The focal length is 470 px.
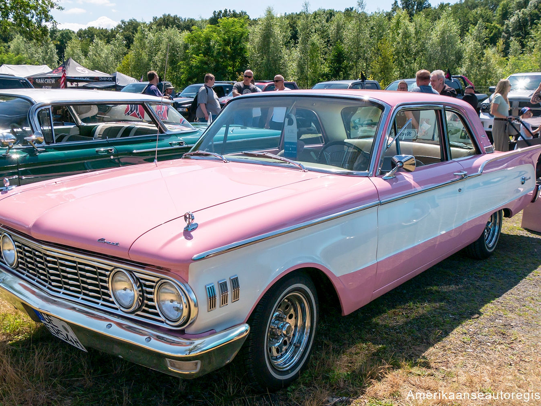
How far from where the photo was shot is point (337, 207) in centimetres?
268

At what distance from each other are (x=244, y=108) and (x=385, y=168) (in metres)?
1.28

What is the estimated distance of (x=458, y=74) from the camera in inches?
1206

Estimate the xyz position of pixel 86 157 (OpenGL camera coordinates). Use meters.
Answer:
(-1.96, 0.48, -5.04)

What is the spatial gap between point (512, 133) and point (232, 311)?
23.7 ft

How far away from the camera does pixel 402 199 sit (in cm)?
315

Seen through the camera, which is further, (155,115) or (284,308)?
(155,115)

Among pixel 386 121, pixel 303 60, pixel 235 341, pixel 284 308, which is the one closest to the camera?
pixel 235 341

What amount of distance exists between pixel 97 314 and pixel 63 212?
598 millimetres

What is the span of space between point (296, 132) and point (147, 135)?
9.69 ft

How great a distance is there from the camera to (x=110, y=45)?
4826cm

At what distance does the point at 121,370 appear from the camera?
2.81m

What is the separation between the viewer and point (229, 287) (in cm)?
214

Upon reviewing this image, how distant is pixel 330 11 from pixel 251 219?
79299 millimetres

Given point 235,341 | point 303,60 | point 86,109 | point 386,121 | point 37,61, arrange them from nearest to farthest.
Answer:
point 235,341 → point 386,121 → point 86,109 → point 303,60 → point 37,61

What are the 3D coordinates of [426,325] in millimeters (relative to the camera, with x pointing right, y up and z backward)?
(1126, -883, -3417)

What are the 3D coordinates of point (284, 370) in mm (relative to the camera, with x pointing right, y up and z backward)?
(77, -911, -2572)

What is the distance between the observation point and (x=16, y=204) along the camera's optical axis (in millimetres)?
2777

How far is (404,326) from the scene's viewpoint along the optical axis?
339 centimetres

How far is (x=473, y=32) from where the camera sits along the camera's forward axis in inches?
1360

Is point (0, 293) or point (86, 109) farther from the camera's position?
point (86, 109)

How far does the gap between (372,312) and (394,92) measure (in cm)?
178

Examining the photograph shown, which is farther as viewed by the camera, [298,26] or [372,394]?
[298,26]
